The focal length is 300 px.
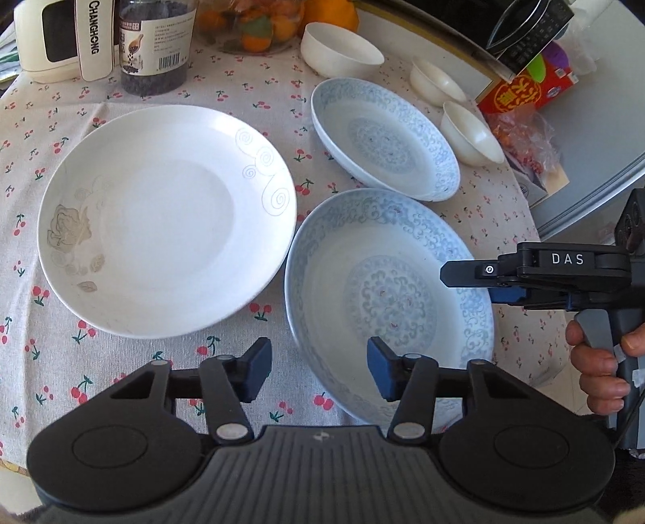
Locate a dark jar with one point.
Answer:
[153, 44]

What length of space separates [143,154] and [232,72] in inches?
6.08

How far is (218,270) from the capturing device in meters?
0.177

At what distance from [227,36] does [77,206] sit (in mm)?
263

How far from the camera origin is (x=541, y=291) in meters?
0.165

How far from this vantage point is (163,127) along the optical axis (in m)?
0.185

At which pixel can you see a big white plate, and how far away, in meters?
[165, 217], 0.178 meters

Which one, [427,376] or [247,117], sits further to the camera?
[247,117]

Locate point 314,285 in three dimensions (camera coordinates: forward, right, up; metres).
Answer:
(0.195, -0.003, -0.007)

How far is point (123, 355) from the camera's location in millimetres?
139

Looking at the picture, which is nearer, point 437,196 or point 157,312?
point 157,312

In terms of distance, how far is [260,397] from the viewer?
0.161 meters

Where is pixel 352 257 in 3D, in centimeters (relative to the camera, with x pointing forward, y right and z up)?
(21.7, 2.4, 1.2)

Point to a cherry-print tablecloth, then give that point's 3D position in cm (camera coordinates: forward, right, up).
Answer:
(170, 347), at (15.3, -8.5, -4.1)

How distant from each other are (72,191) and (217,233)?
0.112 m

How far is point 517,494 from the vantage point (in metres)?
0.034

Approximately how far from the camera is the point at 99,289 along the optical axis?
141 millimetres

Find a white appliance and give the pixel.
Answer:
(53, 36)

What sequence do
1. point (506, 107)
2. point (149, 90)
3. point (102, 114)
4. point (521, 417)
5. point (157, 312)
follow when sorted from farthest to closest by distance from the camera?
point (506, 107)
point (149, 90)
point (102, 114)
point (157, 312)
point (521, 417)

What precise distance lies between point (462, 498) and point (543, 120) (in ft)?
3.072

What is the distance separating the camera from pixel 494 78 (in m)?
0.488
